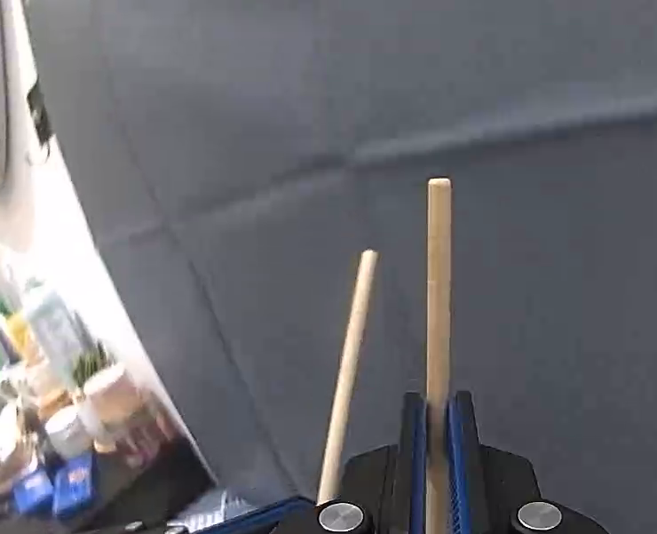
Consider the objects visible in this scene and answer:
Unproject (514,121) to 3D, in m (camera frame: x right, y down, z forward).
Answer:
(0.068, -0.055, 0.190)

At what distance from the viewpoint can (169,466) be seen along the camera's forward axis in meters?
0.581

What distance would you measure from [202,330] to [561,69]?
342 millimetres

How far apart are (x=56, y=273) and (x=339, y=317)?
0.527 meters

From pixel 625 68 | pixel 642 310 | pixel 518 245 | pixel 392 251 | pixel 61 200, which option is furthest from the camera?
pixel 61 200

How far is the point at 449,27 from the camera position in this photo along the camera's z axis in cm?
19.1

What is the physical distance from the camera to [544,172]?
0.191 m

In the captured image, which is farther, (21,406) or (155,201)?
(21,406)

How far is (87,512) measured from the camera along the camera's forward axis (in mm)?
513

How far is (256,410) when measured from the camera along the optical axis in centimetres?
43.5

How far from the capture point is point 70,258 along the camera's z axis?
0.607 meters

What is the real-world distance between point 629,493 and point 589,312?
109mm

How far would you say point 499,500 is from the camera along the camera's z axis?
0.261 feet

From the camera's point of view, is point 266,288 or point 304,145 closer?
point 304,145

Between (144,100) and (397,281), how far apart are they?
0.221 metres

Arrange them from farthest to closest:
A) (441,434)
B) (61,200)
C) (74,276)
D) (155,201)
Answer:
(74,276)
(61,200)
(155,201)
(441,434)

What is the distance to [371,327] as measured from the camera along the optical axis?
29.2 cm

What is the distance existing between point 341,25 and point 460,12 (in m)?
0.059

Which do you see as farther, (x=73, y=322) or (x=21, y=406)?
(x=21, y=406)

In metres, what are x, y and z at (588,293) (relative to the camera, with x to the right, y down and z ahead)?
(0.102, 0.010, 0.199)

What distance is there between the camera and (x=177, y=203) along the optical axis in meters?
0.372

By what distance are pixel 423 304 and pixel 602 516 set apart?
15.4 cm

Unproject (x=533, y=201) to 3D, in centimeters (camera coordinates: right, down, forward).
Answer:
(7.8, -2.6, 19.9)
